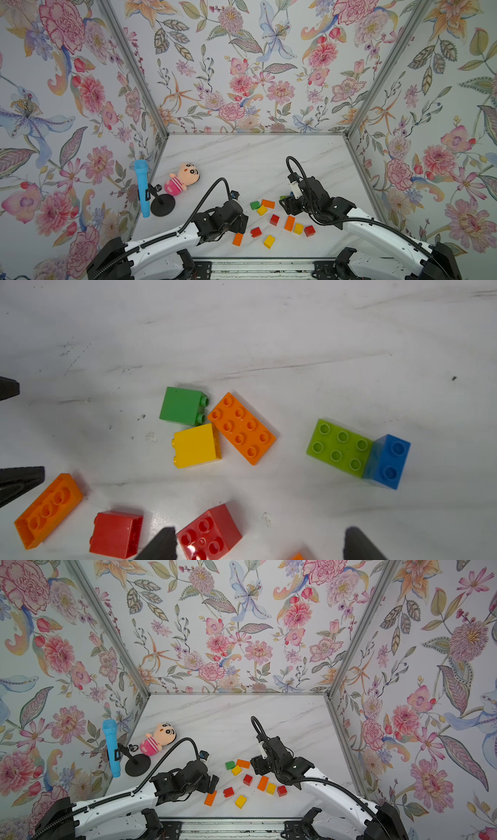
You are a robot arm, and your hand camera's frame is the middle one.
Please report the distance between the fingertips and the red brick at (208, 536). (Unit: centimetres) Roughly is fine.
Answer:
11 cm
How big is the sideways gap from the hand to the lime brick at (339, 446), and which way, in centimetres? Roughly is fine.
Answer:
7 cm right
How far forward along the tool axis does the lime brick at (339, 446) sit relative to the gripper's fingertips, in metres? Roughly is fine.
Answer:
0.11 m
